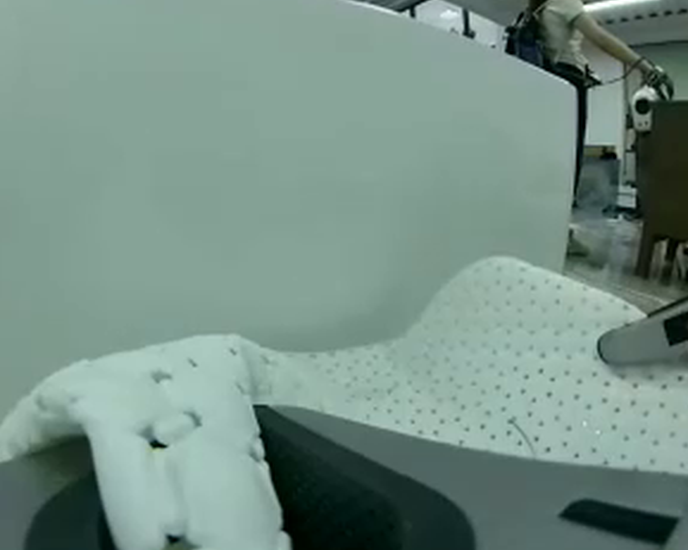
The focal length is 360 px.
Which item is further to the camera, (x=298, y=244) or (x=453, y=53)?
(x=453, y=53)

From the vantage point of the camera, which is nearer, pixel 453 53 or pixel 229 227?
pixel 229 227

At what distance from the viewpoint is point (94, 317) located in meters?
0.28

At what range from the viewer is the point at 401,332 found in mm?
520

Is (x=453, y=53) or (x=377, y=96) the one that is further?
(x=453, y=53)

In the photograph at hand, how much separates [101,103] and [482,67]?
50.4cm

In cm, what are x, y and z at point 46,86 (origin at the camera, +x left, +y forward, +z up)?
(23.5, 20.2, 15.6)

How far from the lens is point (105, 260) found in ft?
0.90

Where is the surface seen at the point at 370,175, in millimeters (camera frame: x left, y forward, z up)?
(-33, 414, 114)

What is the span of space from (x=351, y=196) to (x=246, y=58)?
18.6 centimetres

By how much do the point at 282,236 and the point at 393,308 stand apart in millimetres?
200

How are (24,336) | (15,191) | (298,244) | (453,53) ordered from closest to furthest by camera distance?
(15,191) < (24,336) < (298,244) < (453,53)

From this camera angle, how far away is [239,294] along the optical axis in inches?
14.19

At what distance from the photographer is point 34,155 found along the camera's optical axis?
21.2 cm

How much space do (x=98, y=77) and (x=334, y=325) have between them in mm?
368

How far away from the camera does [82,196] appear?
246 millimetres

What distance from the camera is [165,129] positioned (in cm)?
27.2

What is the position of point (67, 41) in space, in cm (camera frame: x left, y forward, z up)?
(21.7, 20.0, 19.6)

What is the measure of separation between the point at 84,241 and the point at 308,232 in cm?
22.7

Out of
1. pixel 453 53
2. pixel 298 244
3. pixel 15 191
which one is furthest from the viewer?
pixel 453 53

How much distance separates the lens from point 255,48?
0.979ft

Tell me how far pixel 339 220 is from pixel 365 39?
20.8cm

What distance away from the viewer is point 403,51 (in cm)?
39.8
